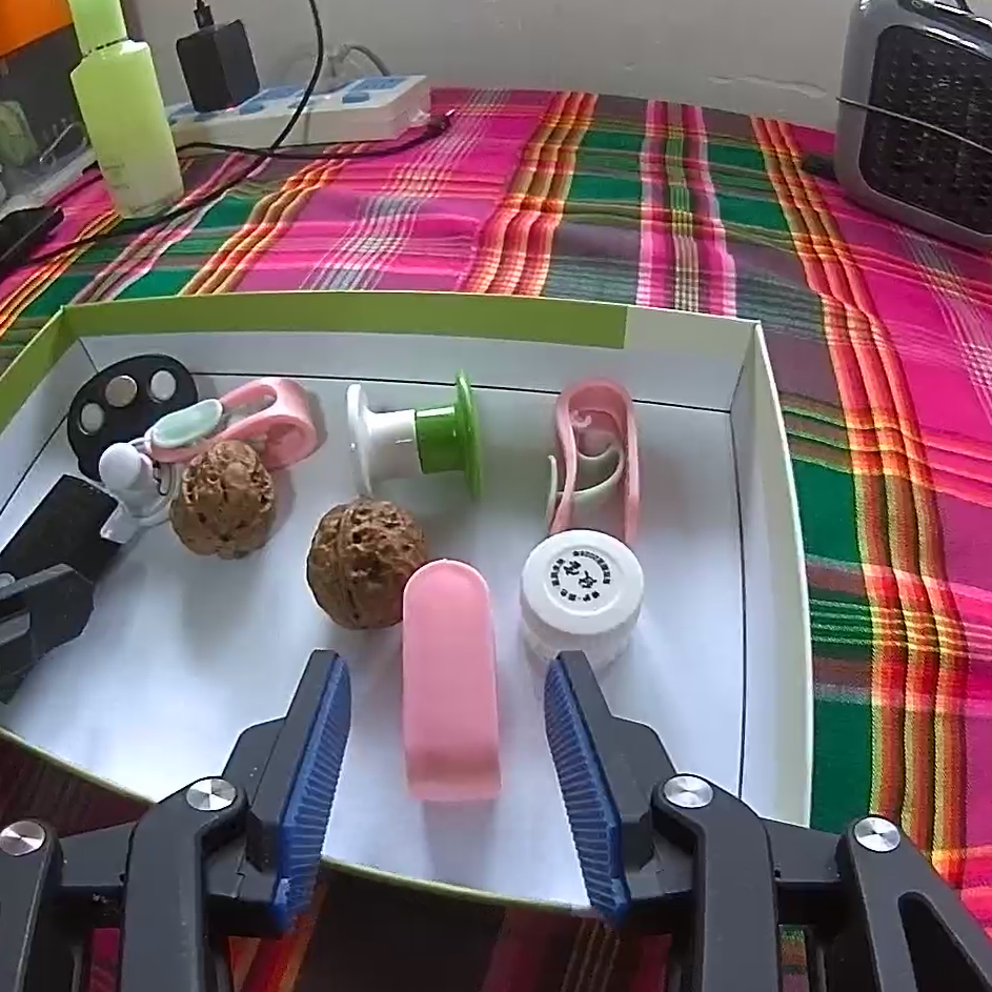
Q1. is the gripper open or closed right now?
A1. The gripper is open, with its two jaws apart.

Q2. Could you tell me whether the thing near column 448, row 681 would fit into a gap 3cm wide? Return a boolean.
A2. True

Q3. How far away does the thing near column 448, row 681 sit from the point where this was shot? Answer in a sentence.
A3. I'd estimate 11.9cm.

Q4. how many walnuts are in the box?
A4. There are two walnuts in the box.

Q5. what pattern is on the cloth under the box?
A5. It has a multicoloured plaid pattern with pink, green, orange and yellow bands.

